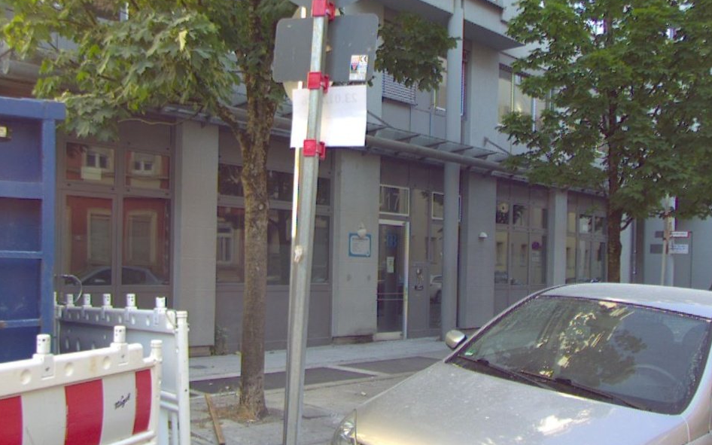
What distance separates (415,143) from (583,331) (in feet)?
30.4

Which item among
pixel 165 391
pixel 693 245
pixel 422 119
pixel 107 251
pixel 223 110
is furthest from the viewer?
pixel 693 245

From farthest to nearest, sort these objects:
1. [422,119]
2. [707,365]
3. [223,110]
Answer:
[422,119]
[223,110]
[707,365]

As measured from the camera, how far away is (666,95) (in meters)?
12.6

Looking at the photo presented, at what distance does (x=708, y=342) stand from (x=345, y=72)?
2336 millimetres

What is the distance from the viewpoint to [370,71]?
2765 mm

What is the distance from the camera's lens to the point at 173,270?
10.9m

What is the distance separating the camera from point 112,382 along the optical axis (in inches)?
331

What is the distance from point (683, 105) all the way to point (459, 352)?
8556mm

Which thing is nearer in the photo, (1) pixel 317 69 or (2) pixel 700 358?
(1) pixel 317 69

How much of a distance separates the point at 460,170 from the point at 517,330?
483 inches

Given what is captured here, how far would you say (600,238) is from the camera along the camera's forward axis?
21336 millimetres

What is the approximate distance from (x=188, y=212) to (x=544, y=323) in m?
7.56

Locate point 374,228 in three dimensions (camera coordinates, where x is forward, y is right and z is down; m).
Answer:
(14.07, 0.32, 0.12)

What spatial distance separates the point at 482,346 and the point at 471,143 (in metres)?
10.3

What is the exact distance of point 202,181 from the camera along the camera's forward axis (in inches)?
439

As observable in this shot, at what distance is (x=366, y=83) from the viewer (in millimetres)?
2766

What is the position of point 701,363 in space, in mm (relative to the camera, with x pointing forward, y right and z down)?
(3729, 1654, 656)

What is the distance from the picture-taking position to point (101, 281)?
10.0 meters

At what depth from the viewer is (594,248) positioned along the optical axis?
827 inches

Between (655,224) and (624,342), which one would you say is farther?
(655,224)

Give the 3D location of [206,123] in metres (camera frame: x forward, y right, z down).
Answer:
(11.26, -2.26, -1.44)

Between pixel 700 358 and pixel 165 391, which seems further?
pixel 165 391
